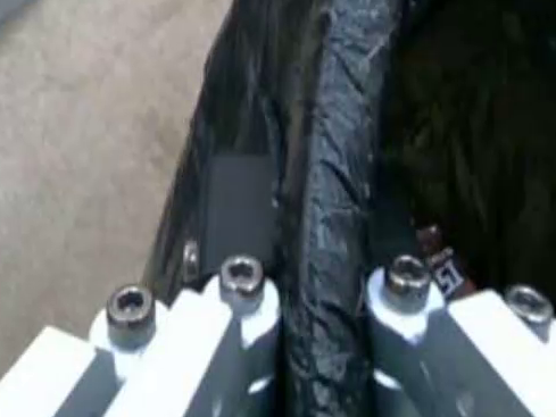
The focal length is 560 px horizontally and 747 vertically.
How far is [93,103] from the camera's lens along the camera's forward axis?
55.0 cm

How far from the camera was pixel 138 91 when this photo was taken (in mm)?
571

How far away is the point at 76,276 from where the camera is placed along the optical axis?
1.546ft

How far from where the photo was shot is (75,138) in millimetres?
528

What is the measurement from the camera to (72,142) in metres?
0.53

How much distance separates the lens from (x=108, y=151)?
532mm

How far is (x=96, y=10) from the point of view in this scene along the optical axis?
60.4 centimetres

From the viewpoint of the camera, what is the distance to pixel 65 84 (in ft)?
1.80

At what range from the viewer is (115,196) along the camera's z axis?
1.684 feet
